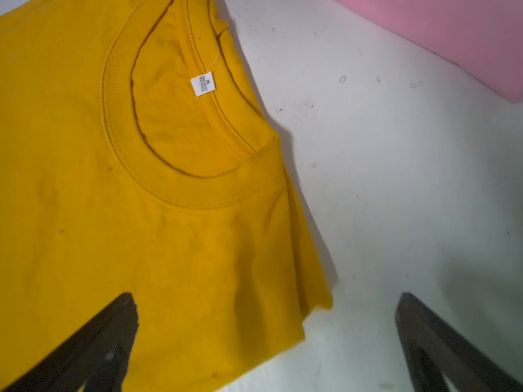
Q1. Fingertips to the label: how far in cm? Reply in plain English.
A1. That's about 13.7 cm.

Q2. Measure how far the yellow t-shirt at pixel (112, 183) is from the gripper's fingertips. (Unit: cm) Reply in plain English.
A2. 13.2 cm from the fingertips.

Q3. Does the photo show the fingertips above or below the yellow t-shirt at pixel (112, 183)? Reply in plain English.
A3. In the photo, the fingertips are below the yellow t-shirt at pixel (112, 183).

